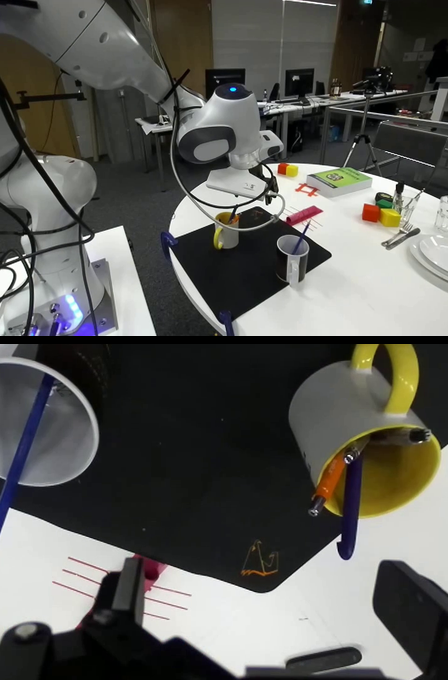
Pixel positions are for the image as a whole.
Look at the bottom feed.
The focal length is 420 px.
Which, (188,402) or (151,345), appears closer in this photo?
(151,345)

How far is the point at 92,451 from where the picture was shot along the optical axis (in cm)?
25.8

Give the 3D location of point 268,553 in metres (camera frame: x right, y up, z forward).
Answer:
(0.051, -0.048, 0.502)

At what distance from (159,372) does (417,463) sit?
0.670ft

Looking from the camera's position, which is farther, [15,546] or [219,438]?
[15,546]

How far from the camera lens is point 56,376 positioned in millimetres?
217

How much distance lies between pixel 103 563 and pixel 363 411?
329 mm

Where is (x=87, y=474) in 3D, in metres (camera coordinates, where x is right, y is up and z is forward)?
(-0.131, 0.036, 0.394)

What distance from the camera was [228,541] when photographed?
48.0 cm

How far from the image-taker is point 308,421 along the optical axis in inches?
12.94

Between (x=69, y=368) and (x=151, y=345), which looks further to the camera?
(x=151, y=345)

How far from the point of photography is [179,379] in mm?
341

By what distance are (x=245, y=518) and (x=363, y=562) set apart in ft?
0.563

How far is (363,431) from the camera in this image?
279mm

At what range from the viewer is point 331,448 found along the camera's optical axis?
0.953 ft

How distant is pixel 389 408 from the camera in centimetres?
28.5

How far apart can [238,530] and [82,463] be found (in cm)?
24.0
